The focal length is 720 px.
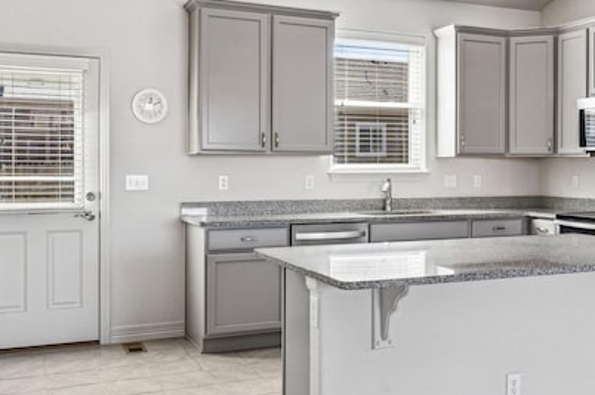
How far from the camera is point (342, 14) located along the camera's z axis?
5.55m

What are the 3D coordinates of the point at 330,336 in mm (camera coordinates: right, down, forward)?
(121, 497, 2597)

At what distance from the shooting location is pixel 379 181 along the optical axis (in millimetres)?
5717

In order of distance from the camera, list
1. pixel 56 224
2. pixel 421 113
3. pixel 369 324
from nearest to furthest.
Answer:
pixel 369 324 → pixel 56 224 → pixel 421 113

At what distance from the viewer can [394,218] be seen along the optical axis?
16.7 feet

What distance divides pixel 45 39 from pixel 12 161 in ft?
2.71

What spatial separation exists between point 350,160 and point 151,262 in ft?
5.56

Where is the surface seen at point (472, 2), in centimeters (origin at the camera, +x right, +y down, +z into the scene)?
(148, -165, 593)

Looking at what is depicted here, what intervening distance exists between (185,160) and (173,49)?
0.78 metres

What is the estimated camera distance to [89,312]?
16.5 feet

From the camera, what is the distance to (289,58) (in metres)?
5.05

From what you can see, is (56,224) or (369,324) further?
(56,224)

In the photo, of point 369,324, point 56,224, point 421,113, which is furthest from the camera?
point 421,113

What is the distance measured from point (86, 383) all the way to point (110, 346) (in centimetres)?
83

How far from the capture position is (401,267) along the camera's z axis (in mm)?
2576

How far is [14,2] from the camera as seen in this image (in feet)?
15.7

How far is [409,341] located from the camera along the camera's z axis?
2.71 metres

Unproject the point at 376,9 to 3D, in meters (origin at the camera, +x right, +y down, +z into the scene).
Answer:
(0.63, -1.49, 5.65)

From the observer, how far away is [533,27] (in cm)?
618

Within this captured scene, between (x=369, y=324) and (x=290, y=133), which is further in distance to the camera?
(x=290, y=133)

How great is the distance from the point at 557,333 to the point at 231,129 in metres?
2.73

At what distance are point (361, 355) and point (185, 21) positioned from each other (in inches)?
128
